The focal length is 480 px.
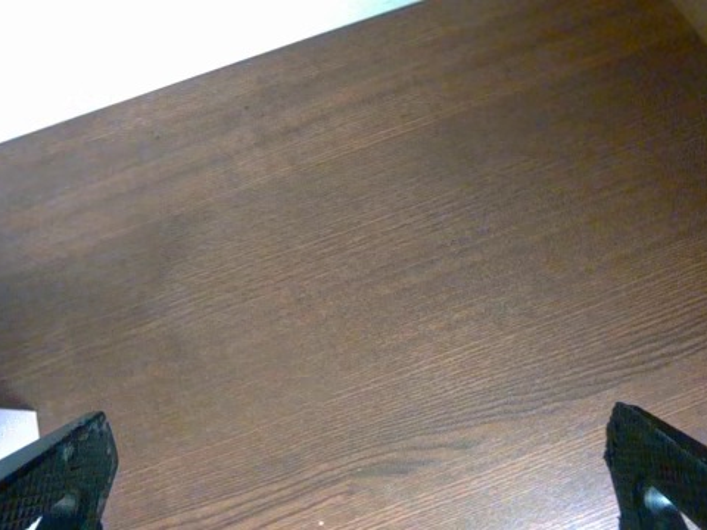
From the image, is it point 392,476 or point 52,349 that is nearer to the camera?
point 392,476

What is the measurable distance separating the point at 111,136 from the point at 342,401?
0.342 m

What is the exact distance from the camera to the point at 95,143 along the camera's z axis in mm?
464

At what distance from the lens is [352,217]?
1.402 ft

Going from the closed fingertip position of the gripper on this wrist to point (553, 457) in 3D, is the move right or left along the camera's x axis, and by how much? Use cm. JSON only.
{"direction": "right", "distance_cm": 15.0}

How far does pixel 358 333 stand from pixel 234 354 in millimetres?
103

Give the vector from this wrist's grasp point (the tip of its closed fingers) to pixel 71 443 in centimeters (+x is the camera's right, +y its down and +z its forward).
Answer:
(-4.5, -0.5, -1.6)

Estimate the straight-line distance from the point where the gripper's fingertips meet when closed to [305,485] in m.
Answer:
0.293

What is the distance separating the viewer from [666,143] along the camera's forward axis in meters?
0.442

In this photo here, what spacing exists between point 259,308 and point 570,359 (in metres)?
0.254

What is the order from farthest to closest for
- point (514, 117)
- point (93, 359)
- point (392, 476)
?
point (514, 117) → point (93, 359) → point (392, 476)

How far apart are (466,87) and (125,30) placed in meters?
0.318

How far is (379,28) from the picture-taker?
19.65 inches

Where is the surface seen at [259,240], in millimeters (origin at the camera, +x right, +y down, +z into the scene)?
(-83, -22, 423)

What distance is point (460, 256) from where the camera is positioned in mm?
411

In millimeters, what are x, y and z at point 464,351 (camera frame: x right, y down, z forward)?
(89, 69, 384)

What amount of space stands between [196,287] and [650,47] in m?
0.498

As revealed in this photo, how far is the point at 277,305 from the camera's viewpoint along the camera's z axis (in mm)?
403

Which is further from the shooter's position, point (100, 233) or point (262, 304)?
point (100, 233)

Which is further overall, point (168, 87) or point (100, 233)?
point (168, 87)

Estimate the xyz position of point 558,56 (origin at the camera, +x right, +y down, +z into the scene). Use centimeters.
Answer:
(20.6, -20.9, 47.9)

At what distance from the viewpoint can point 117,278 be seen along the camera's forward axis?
0.416 meters

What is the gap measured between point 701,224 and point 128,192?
513mm

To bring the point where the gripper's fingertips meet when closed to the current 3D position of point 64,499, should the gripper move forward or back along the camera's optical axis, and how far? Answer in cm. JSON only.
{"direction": "back", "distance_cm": 1.7}

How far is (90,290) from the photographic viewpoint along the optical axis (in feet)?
1.355

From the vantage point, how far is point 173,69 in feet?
1.549

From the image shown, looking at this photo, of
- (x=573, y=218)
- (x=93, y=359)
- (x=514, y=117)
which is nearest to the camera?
(x=93, y=359)
